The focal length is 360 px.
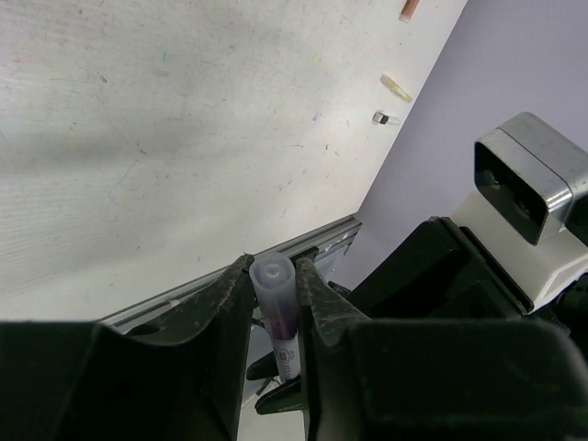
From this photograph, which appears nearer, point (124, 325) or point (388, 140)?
point (124, 325)

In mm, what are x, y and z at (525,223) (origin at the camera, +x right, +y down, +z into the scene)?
(102, 0, 153)

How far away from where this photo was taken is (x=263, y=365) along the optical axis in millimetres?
181

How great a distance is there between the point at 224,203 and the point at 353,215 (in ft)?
1.65

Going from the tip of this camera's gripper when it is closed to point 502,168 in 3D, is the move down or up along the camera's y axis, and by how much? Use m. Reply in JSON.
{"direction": "up", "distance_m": 0.039}

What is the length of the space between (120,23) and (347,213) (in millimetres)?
567

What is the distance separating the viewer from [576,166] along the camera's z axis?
129 millimetres

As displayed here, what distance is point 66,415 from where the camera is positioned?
0.113 feet

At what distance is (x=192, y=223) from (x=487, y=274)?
0.812 ft

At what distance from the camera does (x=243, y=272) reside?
12.7 cm

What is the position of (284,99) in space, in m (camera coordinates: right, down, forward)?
(-0.003, -0.116, 0.337)

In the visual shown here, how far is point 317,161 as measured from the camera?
18.40 inches

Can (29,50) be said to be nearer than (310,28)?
Yes

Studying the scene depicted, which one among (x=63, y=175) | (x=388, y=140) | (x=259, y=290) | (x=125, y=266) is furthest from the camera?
(x=388, y=140)

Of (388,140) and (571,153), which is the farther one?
(388,140)

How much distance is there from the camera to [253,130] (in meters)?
0.33

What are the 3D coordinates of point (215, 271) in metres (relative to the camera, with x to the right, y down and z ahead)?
(-0.083, 0.055, 0.420)

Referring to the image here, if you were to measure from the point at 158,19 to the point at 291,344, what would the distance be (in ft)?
0.62

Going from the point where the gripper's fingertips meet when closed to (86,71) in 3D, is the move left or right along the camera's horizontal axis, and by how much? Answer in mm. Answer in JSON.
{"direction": "left", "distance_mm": 99}

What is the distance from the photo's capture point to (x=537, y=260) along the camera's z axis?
0.507ft

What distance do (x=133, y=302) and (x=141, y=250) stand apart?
0.06 meters

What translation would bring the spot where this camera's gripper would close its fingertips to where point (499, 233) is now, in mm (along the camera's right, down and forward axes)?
(105, -12, 19)

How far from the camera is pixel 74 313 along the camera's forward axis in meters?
0.28

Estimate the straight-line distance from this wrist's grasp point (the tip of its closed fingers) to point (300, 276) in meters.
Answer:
0.03

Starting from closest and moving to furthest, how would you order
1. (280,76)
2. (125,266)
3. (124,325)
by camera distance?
(125,266), (280,76), (124,325)

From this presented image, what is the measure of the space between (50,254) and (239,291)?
177 millimetres

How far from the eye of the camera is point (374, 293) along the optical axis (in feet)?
0.60
